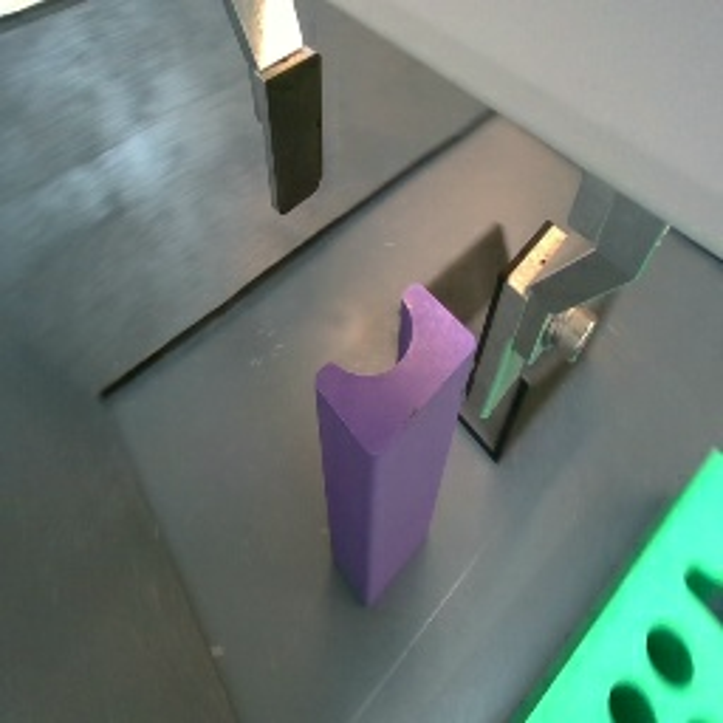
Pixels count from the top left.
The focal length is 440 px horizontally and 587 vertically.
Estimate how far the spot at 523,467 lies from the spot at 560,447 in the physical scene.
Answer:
~3.2 cm
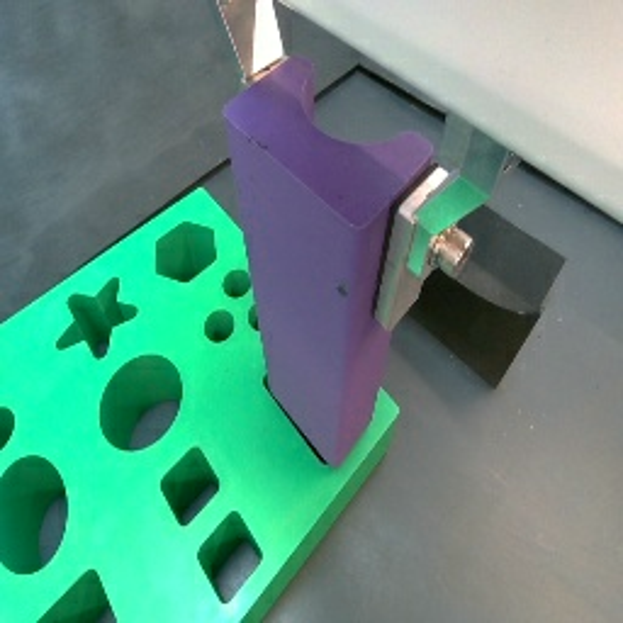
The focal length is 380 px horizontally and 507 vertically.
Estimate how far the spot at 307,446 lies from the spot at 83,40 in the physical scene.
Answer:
~35.0 cm
